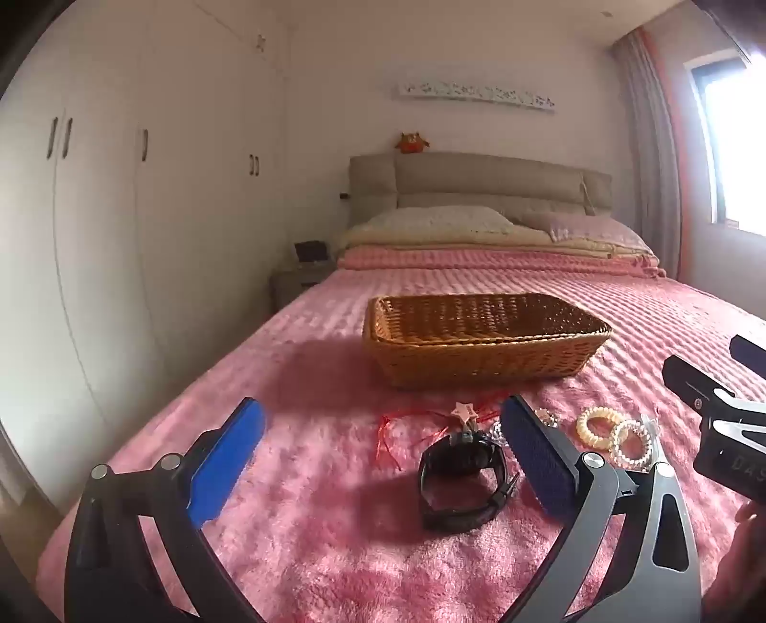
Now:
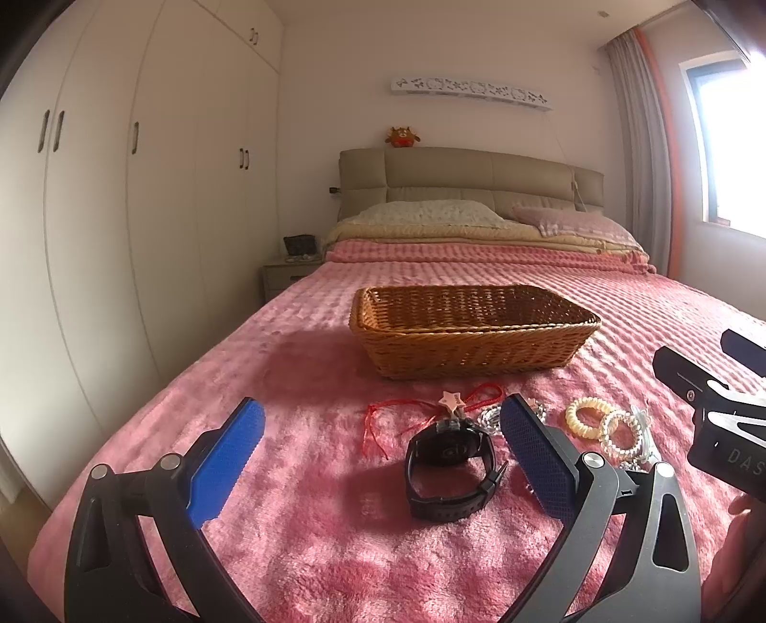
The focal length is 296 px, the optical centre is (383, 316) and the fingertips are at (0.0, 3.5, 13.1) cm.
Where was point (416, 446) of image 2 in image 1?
[429, 458]
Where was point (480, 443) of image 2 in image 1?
[492, 454]
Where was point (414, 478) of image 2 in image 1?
[427, 490]
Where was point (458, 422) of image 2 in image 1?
[471, 435]
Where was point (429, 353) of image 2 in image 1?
[441, 364]
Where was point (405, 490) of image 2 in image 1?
[417, 502]
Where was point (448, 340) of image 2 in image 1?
[461, 351]
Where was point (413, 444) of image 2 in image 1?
[426, 456]
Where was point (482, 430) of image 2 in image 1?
[494, 442]
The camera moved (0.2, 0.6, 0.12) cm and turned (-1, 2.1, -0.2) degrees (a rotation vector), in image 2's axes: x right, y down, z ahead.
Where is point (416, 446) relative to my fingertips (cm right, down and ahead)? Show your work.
Match in image 1: (429, 458)
Lens distortion: small
Without the rotation = (429, 458) rotated by (1, -2.1, 0.2) degrees = (417, 451)
Disparity in y = 451 − 446 = 5 px, too small to triangulate
Estimated depth ≈ 18.2 cm
Right of the camera ≈ 2.2 cm
Down from the camera ≈ 8.6 cm
From the fingertips = (right, down, depth) − fingertips = (2.2, 8.6, 18.2) − (0.0, 3.5, 13.1) = (2.2, 5.1, 5.1) cm
Between the fingers? no
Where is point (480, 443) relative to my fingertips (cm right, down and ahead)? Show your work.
Match in image 1: (492, 454)
Lens distortion: too large to triangulate
Estimated depth ≈ 18.0 cm
Right of the camera ≈ 6.6 cm
Down from the camera ≈ 8.6 cm
From the fingertips = (right, down, depth) − fingertips = (6.6, 8.6, 18.0) − (0.0, 3.5, 13.1) = (6.6, 5.1, 4.9) cm
Between the fingers? no
